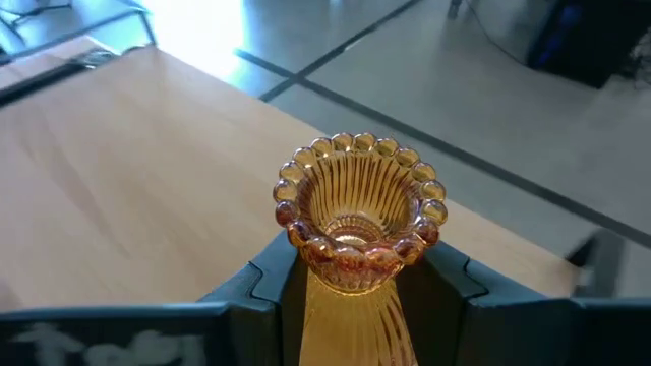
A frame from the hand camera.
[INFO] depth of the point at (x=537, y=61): 82.6 inches
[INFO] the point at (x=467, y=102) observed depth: 75.7 inches
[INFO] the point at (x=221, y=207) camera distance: 8.1 inches
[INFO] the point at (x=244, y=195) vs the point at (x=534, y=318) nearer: the point at (x=534, y=318)
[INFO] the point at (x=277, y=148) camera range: 9.4 inches
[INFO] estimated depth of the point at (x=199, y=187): 8.5 inches
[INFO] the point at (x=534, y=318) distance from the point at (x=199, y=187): 8.0 inches
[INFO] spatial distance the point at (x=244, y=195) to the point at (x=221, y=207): 0.6 inches
